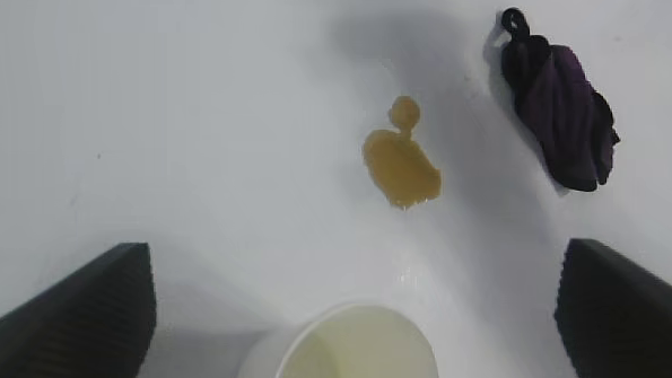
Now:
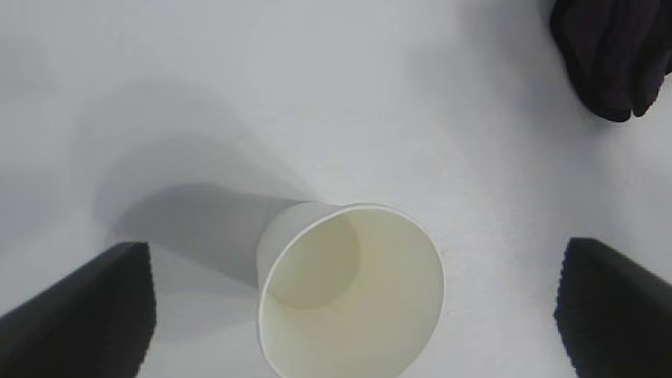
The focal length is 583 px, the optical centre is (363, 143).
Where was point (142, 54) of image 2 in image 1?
[98, 212]
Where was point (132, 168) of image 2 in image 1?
hidden
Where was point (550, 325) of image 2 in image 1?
out of view
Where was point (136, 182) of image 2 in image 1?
hidden
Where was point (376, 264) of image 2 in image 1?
out of view
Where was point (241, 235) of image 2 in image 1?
out of view
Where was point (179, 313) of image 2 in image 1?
out of view
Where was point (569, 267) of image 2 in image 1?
on the gripper
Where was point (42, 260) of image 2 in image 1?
out of view
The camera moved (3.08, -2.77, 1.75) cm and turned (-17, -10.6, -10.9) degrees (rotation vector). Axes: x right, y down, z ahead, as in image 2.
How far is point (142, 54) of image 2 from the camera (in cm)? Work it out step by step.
In image 1: (98, 212)
Lens distortion: small
Corrected for the turn = (98, 212) rotated by (17, 10.6, 10.9) degrees = (224, 0)
Parallax in x = 224 - 142 = 82 px
Pixels from centre = 224 - 363 = -139 px
Depth = (focal length * move right - pixels from centre * move ahead) / parallax = (583 * 3.08 - (-139) * 1.75) / 82 = (1795.64 - (-243.25)) / 82 = 2038.89 / 82 = 24.9 cm
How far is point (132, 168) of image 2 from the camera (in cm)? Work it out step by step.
In image 1: hidden, so can't triangulate
Depth ~ 25.0 cm
